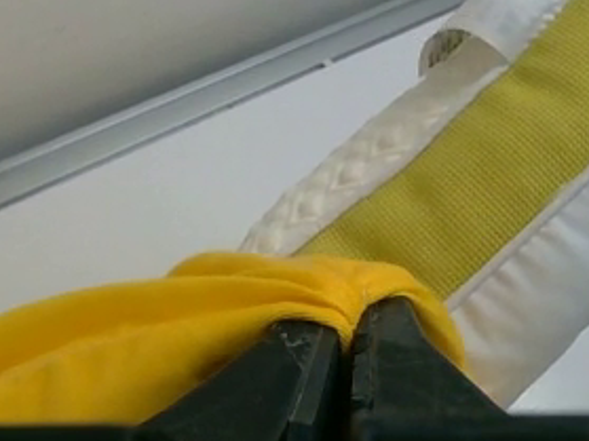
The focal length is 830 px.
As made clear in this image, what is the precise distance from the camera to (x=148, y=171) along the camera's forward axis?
0.76 m

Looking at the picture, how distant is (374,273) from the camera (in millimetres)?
138

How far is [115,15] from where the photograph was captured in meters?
0.73

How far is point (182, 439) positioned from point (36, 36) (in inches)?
26.33

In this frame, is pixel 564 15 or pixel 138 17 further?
pixel 138 17

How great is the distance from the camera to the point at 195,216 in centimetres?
74.0

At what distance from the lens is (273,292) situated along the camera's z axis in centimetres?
12.4

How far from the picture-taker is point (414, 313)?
0.12 metres

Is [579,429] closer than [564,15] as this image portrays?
Yes

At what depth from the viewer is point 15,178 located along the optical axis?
2.468 ft

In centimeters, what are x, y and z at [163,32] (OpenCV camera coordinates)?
(-12.0, -17.5, 77.8)

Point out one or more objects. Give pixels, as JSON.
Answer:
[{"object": "pillowcase", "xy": [85, 344]}]

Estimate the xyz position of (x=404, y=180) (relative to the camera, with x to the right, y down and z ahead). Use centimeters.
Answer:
(2.2, -0.8, 16.5)

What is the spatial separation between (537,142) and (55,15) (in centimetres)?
59.8

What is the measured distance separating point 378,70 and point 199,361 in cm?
78.1

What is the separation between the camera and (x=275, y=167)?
0.78 metres

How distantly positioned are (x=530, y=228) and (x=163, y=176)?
0.63 m

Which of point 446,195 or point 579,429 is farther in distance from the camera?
point 446,195
